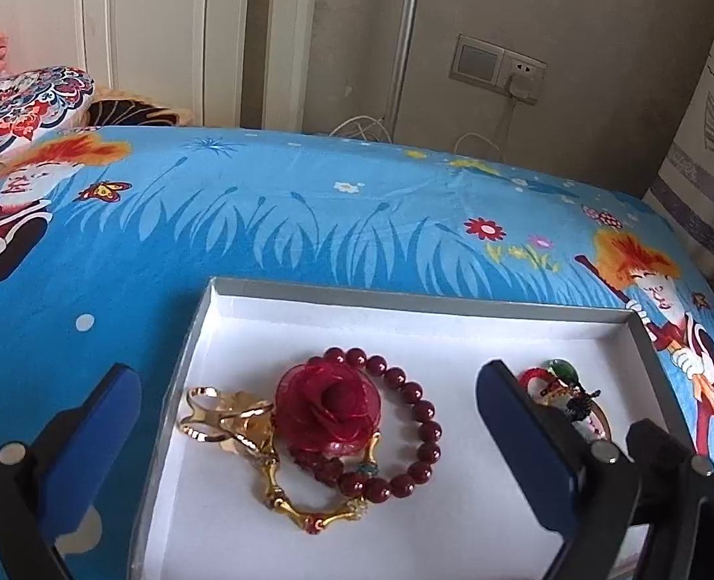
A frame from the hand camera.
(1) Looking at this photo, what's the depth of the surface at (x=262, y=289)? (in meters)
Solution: around 0.217 m
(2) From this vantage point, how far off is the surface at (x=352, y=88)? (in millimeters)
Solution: around 710 mm
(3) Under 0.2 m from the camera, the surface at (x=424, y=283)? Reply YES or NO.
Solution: NO
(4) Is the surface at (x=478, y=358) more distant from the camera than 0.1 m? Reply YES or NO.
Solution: YES
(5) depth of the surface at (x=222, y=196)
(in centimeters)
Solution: around 31.3 cm
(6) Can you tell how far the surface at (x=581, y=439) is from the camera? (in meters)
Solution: around 0.075 m
